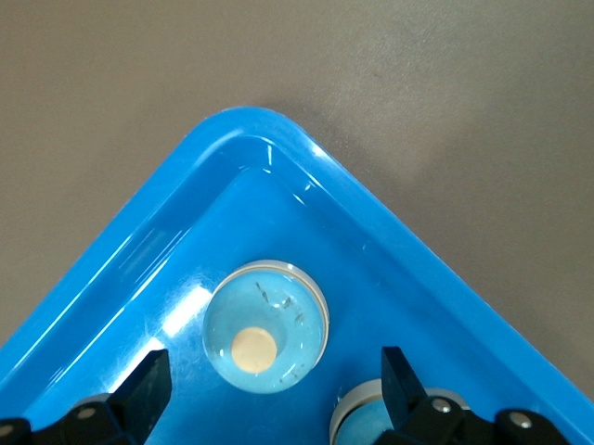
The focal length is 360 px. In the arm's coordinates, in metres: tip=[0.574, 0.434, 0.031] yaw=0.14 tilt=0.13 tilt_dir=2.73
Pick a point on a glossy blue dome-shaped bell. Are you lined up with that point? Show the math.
Glossy blue dome-shaped bell: pixel (266, 312)
Spot straight below the gripper: (275, 354)
Gap right in the picture ≈ -0.003 m
Gap up in the picture ≈ 0.020 m
Picture right, in the arm's axes = (cos(yaw), sin(yaw)) = (cos(0.14), sin(0.14)) = (0.990, 0.140)
Picture up, in the arm's axes = (-sin(yaw), cos(yaw)) = (-0.140, 0.990)
Move = gap right × picture right + gap up × picture up = -0.003 × (0.990, 0.140) + 0.020 × (-0.140, 0.990) = (-0.006, 0.019) m
New position = tip + move = (0.574, 0.434) + (-0.006, 0.019) = (0.568, 0.453) m
Length of the move = √((-0.006)² + 0.019²) = 0.01992 m
Lined up (within 0.02 m)? 0.01992 < 0.02, so yes
